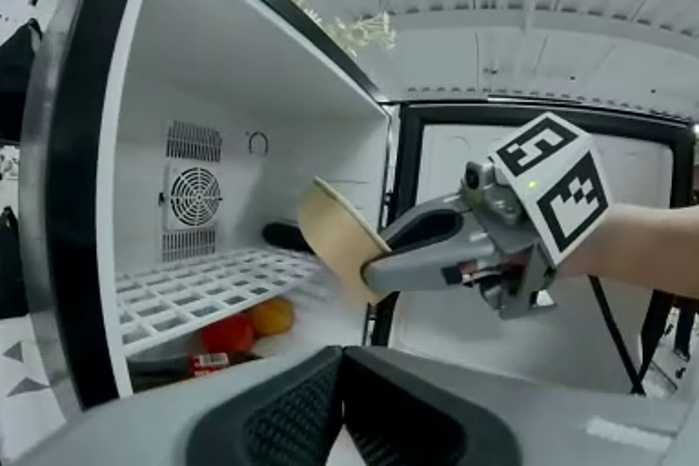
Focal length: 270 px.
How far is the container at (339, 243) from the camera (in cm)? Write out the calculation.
Physical span ≈ 4.6 cm
Opposite edges: (323, 261), (366, 222)
Span in the image = √((366 − 323)² + (261 − 222)²) = 58 px
Distance from the camera = focal length × physical span / span in the image = 270 × 4.6 / 58 = 21.4 cm
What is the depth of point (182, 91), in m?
0.315
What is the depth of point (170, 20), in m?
0.154
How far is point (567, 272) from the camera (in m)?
0.196
